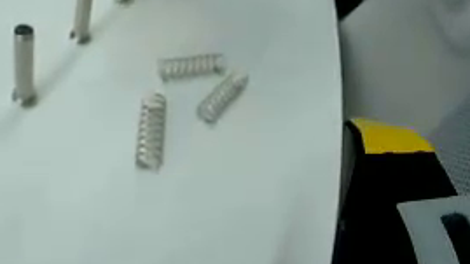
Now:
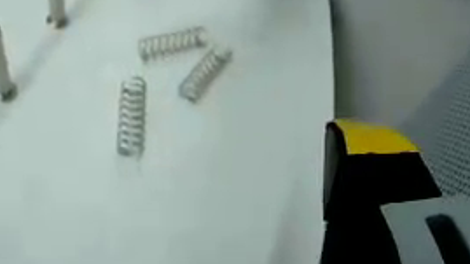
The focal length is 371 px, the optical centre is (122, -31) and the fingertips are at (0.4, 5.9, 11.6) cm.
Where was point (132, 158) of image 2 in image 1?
[150, 169]
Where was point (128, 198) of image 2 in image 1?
[142, 206]
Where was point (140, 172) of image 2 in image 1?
[156, 183]
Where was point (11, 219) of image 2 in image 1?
[23, 218]
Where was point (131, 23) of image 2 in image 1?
[153, 46]
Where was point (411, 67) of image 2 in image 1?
[417, 101]
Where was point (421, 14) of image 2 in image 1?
[426, 53]
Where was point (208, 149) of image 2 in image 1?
[223, 167]
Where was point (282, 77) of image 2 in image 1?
[292, 105]
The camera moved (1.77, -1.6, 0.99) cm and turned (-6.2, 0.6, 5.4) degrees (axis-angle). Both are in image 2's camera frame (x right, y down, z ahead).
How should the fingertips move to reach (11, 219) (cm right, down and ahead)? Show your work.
In image 1: (23, 218)
Lens distortion: too large to triangulate
Estimated depth ≈ 15.5 cm
Right of the camera ≈ -5.8 cm
Down from the camera ≈ 13.0 cm
Offset = (right, down, depth) − fingertips = (-5.8, 13.0, 15.5) − (0.4, 5.9, 11.6) = (-6.2, 7.1, 3.9) cm
Between the fingers? no
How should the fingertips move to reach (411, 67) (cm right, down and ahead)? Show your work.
In image 1: (417, 101)
Lens distortion: too large to triangulate
Estimated depth ≈ 21.6 cm
Right of the camera ≈ 22.4 cm
Down from the camera ≈ 7.6 cm
Offset = (right, down, depth) − fingertips = (22.4, 7.6, 21.6) − (0.4, 5.9, 11.6) = (22.0, 1.7, 10.0) cm
Between the fingers? no
